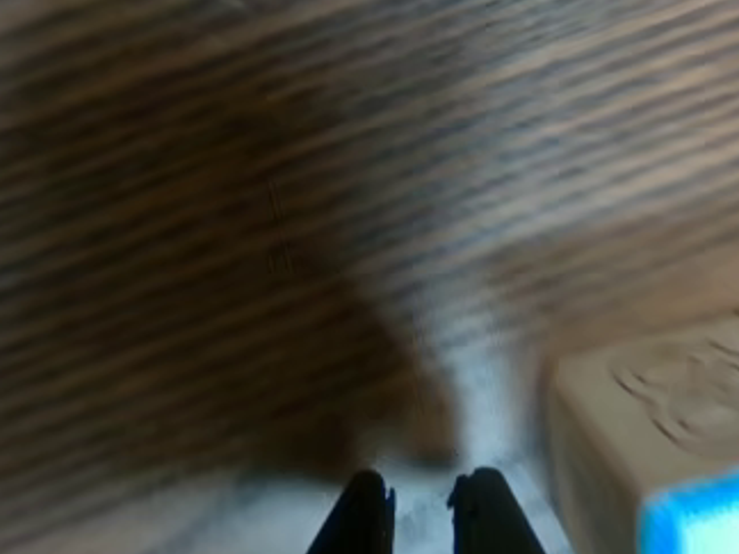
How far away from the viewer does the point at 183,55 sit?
8.1 cm

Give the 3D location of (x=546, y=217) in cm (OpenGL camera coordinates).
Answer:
(2.2, 0.8, -9.3)

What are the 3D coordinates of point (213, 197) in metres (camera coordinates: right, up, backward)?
(-0.018, 0.009, -0.087)

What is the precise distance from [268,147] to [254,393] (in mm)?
32

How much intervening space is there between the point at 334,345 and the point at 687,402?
43 mm

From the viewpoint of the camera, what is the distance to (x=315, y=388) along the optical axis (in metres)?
0.10

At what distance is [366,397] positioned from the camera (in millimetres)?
99

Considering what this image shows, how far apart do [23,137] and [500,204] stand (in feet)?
0.18

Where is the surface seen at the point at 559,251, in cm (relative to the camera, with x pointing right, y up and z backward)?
(2.5, 0.3, -9.5)

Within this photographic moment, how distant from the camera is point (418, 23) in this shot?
0.08 m

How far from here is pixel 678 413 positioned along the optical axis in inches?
3.32

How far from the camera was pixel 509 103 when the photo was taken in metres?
0.09

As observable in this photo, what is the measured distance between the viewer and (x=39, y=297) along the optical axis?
8.8 cm

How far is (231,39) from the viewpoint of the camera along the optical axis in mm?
81

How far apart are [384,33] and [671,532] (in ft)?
0.20

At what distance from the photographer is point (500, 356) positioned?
99 millimetres

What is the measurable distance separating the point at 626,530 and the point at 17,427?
0.07 meters

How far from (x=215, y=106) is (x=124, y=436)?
0.143ft
